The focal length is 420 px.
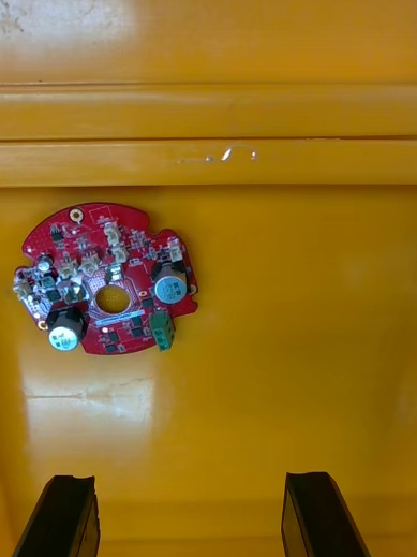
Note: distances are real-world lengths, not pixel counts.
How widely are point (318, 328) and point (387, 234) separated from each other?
0.063 meters

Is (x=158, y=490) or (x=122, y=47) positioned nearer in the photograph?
(x=122, y=47)

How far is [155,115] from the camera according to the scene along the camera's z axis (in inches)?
5.50

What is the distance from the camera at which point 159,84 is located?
18.7 centimetres

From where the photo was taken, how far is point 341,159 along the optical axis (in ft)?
0.482

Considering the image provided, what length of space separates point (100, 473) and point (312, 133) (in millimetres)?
251

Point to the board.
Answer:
(108,278)

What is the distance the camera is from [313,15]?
0.187m

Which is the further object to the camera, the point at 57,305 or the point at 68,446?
the point at 68,446

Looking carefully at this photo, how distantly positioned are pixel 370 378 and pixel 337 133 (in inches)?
6.59

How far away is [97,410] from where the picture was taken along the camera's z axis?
0.260 m

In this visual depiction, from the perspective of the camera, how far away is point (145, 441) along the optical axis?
27.0 centimetres

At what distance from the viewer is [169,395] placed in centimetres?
25.8

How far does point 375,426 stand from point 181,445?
0.415 feet

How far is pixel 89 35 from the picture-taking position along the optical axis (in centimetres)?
18.7

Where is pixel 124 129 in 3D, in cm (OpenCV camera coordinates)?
(-2.8, -5.0, 14.1)

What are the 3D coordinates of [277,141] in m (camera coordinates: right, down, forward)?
(0.023, -0.046, 0.144)

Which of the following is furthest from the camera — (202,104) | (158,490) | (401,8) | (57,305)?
(158,490)
